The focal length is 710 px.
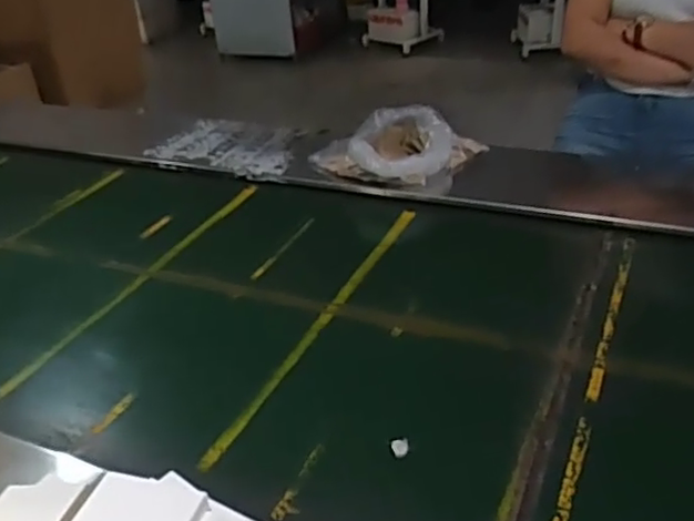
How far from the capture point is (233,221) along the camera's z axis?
140.5 centimetres

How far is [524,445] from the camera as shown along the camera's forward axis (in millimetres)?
828

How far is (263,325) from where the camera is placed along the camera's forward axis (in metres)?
1.098

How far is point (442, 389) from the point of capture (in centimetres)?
91.8

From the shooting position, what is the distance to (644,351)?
1342 millimetres

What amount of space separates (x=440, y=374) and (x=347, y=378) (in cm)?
12.4

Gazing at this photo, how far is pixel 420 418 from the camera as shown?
878mm

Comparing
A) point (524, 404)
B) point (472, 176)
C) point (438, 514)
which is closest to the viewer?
point (438, 514)

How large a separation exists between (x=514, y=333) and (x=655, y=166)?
779 millimetres

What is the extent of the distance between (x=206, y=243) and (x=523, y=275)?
0.614 metres

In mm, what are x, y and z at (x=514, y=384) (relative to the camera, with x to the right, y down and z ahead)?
(218, 160, 921)

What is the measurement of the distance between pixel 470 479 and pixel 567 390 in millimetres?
198

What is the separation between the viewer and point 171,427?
40.86 inches

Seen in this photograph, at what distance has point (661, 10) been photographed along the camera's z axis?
52.46 inches

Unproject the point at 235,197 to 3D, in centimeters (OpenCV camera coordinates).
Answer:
(-22.6, -12.7, 144.4)

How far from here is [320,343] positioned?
1.010 metres

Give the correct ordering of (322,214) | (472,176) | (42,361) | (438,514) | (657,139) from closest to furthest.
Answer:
(438,514), (42,361), (322,214), (657,139), (472,176)

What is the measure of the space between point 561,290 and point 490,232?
18.7cm

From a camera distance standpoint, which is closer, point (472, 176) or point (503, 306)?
point (503, 306)

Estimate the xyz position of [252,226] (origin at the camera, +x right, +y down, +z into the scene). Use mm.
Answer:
(-186, -66, 1392)

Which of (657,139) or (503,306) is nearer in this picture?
(503,306)

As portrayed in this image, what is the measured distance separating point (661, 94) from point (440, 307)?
0.699 m

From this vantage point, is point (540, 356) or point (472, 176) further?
point (472, 176)
